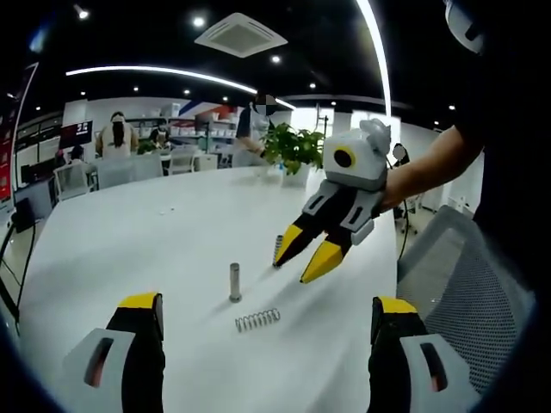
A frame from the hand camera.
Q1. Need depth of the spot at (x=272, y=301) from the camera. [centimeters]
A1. 22.3 centimeters

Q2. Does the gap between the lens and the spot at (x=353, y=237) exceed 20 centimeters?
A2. No

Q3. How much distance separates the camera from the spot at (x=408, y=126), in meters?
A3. 3.506 meters

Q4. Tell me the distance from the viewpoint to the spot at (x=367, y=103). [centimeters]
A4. 394.5 centimeters

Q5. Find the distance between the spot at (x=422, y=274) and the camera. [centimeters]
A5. 24.9 centimeters

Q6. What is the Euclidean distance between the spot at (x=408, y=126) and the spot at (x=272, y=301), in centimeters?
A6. 559.3 centimeters

